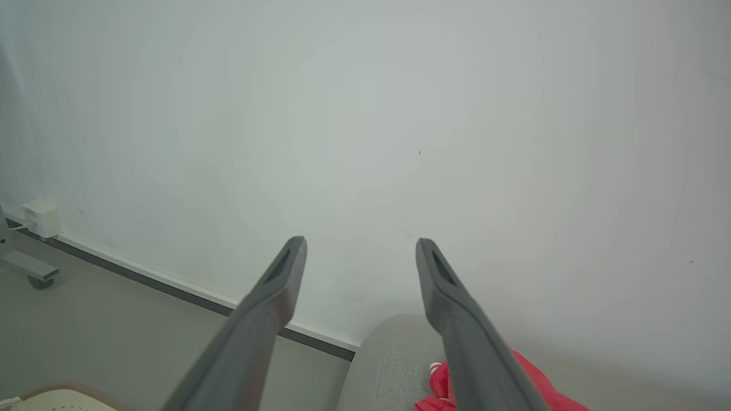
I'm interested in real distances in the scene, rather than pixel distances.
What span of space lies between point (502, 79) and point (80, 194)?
1.073 meters

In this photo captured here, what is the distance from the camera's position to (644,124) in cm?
41.2

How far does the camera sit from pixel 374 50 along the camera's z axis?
46.4 centimetres

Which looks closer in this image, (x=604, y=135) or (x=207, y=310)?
(x=604, y=135)

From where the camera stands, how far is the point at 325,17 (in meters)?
0.460

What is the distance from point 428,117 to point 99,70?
72.5 centimetres

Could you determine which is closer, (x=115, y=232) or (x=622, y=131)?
(x=622, y=131)

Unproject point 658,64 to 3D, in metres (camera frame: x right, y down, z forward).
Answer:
(0.442, -0.244, 0.376)

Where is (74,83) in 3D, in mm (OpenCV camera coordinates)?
(-671, -342, 617)

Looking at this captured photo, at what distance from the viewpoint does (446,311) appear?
8.0cm

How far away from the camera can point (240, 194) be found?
2.097 feet

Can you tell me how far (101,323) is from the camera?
2.308 feet

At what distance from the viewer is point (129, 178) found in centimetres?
69.1

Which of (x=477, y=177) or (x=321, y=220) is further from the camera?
(x=321, y=220)

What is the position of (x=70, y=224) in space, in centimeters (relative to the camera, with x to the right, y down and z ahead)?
(-88.1, -1.5, 81.2)

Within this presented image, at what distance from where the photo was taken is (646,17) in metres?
0.358

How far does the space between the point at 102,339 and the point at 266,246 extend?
1.550ft

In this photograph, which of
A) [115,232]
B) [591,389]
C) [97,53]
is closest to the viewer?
[591,389]

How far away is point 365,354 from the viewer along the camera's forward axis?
47.4 centimetres

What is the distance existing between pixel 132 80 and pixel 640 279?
1.120 meters

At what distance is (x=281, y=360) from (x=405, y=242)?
464mm

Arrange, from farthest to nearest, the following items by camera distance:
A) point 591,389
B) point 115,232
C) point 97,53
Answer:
1. point 115,232
2. point 97,53
3. point 591,389

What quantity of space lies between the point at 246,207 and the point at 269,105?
238 millimetres
